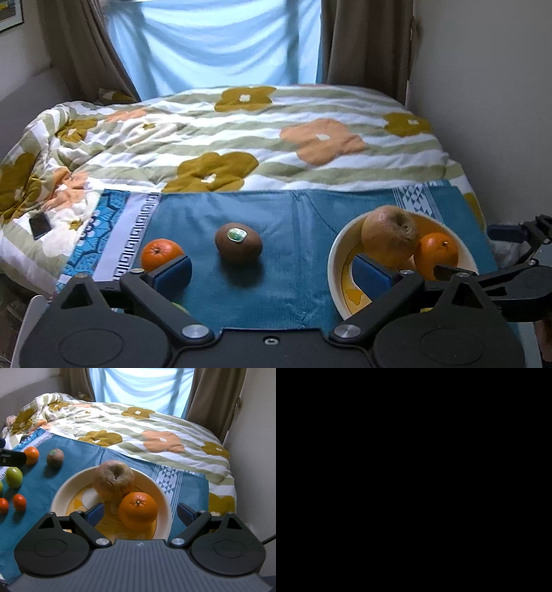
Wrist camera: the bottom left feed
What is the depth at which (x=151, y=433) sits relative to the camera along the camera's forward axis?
2.733ft

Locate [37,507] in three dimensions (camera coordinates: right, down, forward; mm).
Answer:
(-212, 69, 199)

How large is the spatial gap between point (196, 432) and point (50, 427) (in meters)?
1.200

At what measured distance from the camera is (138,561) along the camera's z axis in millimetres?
44

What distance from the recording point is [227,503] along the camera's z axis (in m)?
0.459

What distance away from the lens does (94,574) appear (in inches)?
1.37

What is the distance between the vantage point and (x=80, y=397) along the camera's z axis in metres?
1.401

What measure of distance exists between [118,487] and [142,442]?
59.1 cm

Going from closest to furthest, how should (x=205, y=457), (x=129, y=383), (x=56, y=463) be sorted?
(x=56, y=463)
(x=205, y=457)
(x=129, y=383)

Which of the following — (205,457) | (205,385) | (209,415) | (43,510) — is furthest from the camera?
(209,415)

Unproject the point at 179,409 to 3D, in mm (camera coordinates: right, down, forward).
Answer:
(471, -770, 1336)

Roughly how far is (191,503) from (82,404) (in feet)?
4.364

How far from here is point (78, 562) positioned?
3.9 cm

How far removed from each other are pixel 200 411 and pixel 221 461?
733mm

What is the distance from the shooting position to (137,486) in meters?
0.259

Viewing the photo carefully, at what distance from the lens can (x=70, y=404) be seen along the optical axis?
3.570 feet

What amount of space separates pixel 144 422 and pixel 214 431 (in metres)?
0.795

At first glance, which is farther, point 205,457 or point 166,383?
point 166,383

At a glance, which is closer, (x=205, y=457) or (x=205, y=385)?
(x=205, y=457)

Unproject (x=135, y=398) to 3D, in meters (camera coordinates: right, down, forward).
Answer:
(-0.045, -0.923, 1.387)

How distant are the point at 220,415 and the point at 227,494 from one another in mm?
1003

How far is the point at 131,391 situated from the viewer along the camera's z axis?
134.1 cm
